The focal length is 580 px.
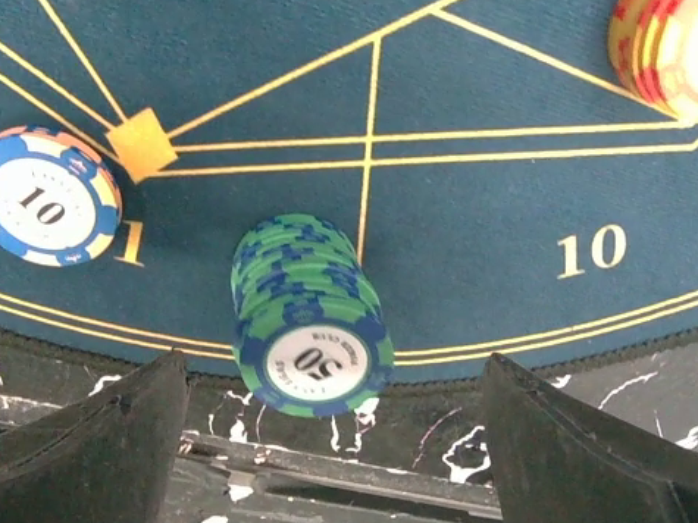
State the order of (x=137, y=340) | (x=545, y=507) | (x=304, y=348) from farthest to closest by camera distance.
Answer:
1. (x=137, y=340)
2. (x=304, y=348)
3. (x=545, y=507)

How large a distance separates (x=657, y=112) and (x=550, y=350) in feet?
0.301

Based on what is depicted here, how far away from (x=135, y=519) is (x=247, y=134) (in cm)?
10.2

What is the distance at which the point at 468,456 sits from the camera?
257 mm

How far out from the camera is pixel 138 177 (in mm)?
166

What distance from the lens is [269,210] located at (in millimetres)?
176

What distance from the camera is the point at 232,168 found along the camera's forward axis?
0.548ft

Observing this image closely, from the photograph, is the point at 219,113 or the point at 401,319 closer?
the point at 219,113

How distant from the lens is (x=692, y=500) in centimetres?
6.1

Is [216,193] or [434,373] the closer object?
[216,193]

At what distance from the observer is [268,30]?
0.484 feet

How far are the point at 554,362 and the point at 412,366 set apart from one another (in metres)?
0.056

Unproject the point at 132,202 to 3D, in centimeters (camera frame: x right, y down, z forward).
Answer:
(-6.4, -1.8, 17.0)

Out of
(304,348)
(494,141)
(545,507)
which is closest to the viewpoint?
(545,507)

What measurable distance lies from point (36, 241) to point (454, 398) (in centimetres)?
16.3

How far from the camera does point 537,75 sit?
15.9cm

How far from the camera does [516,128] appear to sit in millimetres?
167

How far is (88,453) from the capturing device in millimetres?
90

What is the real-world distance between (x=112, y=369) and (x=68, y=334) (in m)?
0.021

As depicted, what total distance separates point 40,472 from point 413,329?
14.6cm

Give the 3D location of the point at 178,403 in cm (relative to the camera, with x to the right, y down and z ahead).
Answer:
(-4.2, 3.5, 14.0)

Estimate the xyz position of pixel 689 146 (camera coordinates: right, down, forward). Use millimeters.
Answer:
(102, -34, 175)

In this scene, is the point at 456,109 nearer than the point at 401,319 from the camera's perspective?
Yes
